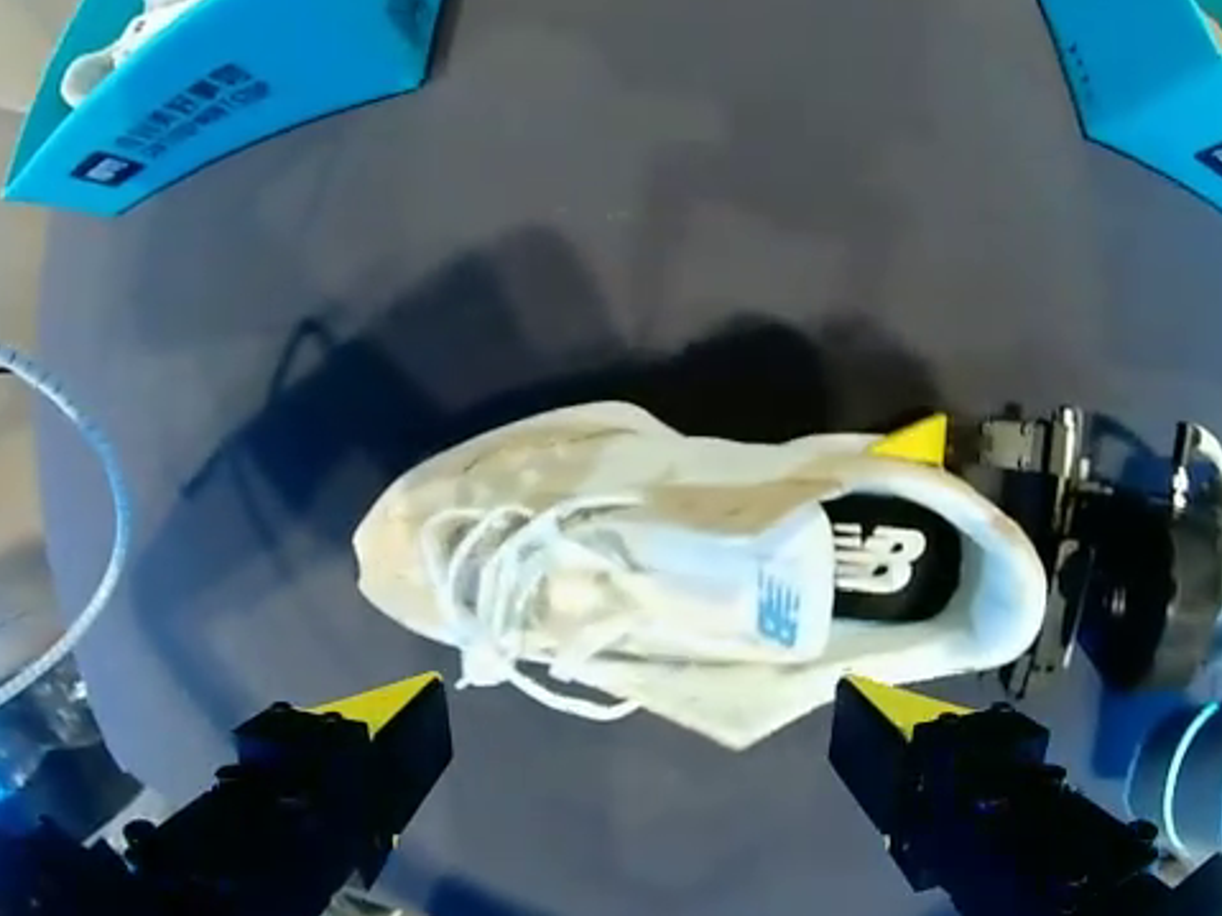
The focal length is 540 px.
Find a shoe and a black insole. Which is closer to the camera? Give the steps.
Shoe: pixel (702, 580), depth ≈ 16.8 cm
Black insole: pixel (894, 544), depth ≈ 21.8 cm
Depths: 16.8 < 21.8
Closer to the camera: shoe
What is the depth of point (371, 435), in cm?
27.0
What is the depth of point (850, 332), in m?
0.241
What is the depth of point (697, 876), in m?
0.302
